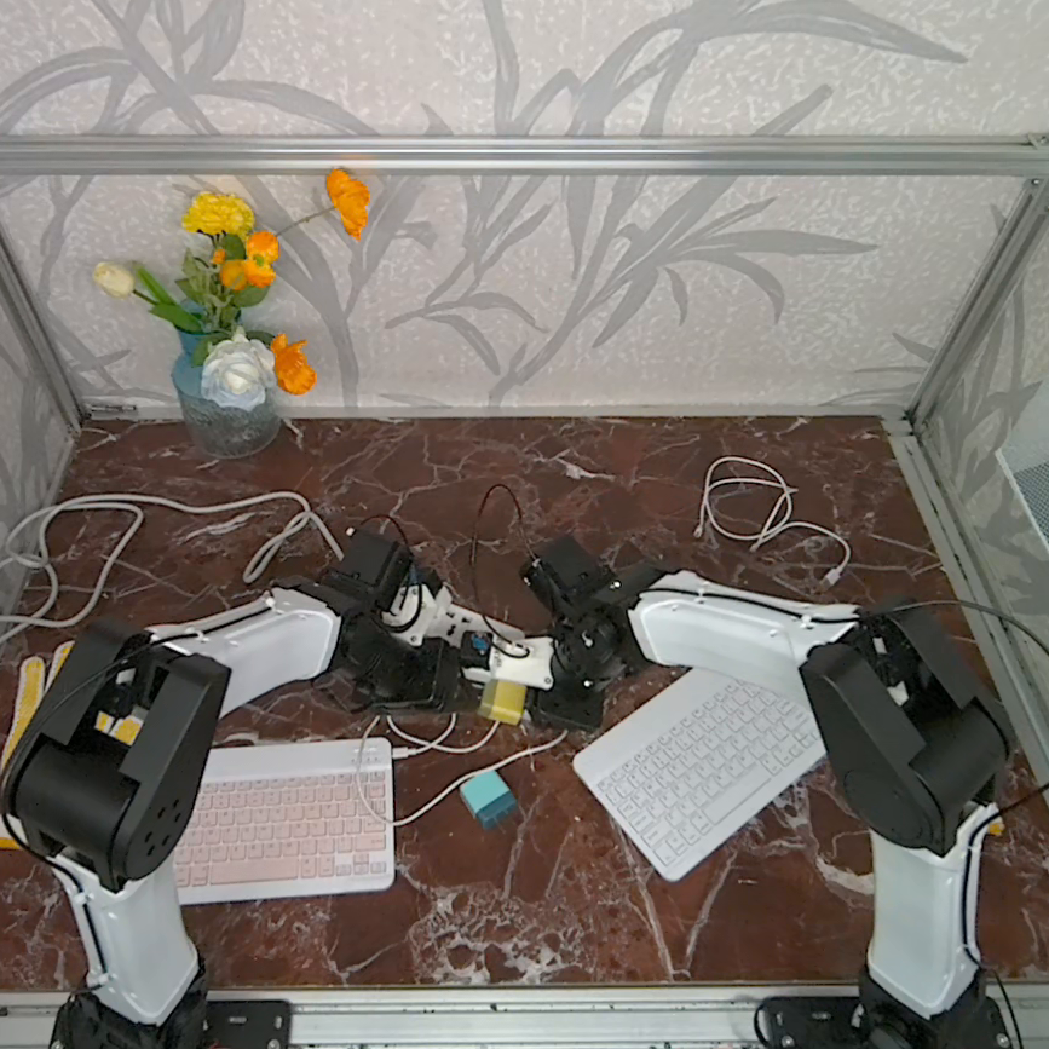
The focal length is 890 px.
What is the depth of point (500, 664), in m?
0.87
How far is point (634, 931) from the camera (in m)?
0.81
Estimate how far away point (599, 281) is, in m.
1.12
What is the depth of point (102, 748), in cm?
51.8
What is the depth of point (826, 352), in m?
1.21
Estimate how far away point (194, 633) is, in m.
0.56
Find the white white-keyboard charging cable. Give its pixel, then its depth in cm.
(742, 501), 114.2 cm
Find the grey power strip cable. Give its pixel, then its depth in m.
(223, 491), 1.149 m
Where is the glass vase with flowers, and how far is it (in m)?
(230, 376), 0.899 m
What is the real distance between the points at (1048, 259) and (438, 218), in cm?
70.4
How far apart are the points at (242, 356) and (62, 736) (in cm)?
47.6
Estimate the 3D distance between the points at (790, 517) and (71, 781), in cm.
87.0
